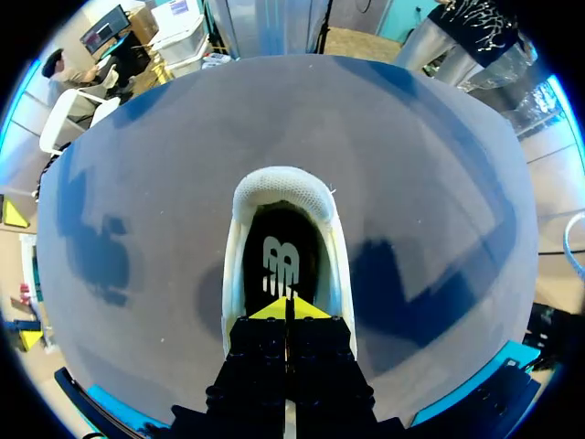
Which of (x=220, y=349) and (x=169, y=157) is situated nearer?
(x=220, y=349)

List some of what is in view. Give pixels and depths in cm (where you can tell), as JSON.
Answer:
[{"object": "black insole", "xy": [275, 239]}, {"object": "dark grey table", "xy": [412, 184], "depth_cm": 20.0}, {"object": "dark logo", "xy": [281, 262], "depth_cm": 13.2}]

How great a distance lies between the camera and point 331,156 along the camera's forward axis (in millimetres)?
201

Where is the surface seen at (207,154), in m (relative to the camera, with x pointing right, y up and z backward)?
(-0.098, 0.081, -0.199)

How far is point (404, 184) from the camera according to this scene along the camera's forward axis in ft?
0.654

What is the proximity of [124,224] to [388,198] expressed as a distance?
0.335 meters

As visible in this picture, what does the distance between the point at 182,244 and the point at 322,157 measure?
181 millimetres

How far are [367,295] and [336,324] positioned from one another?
12.7 centimetres

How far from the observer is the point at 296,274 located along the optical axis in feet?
0.450

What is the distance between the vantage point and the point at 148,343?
0.571 ft

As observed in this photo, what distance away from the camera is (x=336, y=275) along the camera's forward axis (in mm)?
97

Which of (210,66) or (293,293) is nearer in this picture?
(293,293)

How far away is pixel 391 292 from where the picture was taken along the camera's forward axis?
0.611 feet

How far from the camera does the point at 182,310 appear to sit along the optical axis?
0.181 metres

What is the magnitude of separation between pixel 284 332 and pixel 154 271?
195mm

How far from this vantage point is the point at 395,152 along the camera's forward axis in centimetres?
20.3

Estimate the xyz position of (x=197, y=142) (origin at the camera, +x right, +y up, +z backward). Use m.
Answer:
(-0.113, 0.099, -0.201)

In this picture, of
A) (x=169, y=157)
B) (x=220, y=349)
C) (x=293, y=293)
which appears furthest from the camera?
(x=169, y=157)
